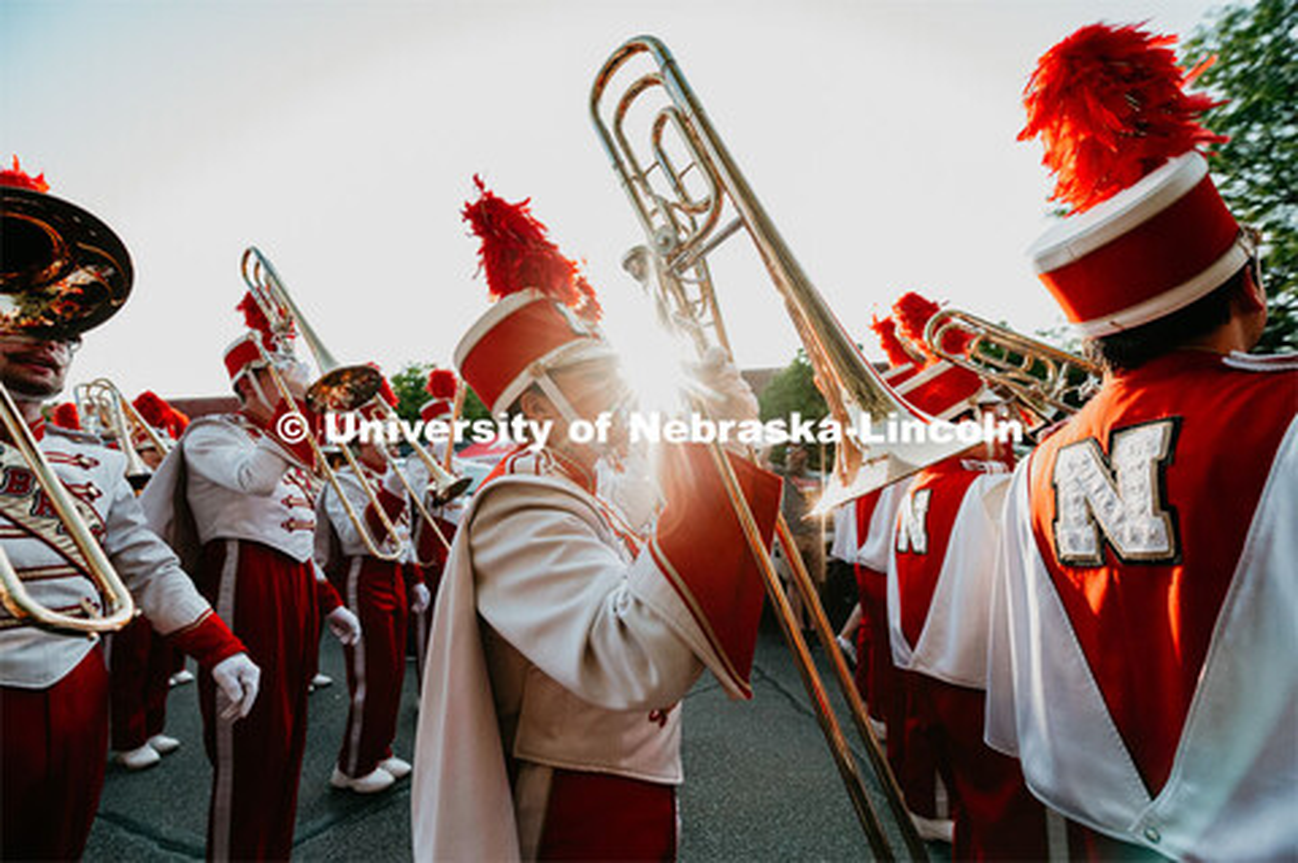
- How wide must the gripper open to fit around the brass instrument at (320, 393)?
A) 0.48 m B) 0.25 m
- B
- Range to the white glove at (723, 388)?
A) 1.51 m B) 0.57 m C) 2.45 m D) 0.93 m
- D
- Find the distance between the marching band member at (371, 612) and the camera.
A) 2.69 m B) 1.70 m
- A
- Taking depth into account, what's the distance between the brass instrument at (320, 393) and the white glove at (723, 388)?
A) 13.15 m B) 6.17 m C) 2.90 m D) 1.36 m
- D
